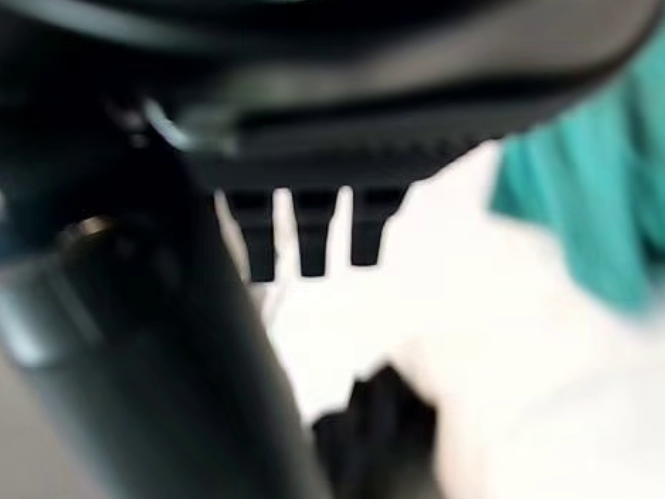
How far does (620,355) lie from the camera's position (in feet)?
0.822

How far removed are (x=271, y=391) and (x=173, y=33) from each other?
0.193 feet

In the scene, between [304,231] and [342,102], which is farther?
[304,231]

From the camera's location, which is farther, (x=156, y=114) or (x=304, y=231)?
(x=304, y=231)

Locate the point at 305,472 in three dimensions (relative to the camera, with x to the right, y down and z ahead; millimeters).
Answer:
(-6, 47, 87)

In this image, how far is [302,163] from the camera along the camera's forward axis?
2.95 inches

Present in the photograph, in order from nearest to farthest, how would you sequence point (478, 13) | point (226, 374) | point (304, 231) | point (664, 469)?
point (478, 13) < point (226, 374) < point (304, 231) < point (664, 469)

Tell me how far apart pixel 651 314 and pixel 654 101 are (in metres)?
0.108

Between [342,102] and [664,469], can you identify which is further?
[664,469]

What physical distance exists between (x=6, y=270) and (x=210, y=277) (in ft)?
0.092

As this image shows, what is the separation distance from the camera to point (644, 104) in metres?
0.217

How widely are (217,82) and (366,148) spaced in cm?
2.4

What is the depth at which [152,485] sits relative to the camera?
0.071 m

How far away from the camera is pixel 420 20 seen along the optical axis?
1.91 inches

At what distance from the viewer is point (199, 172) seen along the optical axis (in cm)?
7.5

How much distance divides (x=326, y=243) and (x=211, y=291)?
0.268ft

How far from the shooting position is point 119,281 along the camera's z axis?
0.195 ft

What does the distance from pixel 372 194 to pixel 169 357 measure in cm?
7.4

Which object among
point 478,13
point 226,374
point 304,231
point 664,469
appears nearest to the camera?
point 478,13

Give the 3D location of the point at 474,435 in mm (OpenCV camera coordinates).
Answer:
(116, 153, 344)

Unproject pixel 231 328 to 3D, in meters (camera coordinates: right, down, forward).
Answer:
(-0.017, 0.013, 0.071)

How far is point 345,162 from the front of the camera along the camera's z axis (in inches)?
2.98

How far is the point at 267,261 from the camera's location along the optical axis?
0.501ft
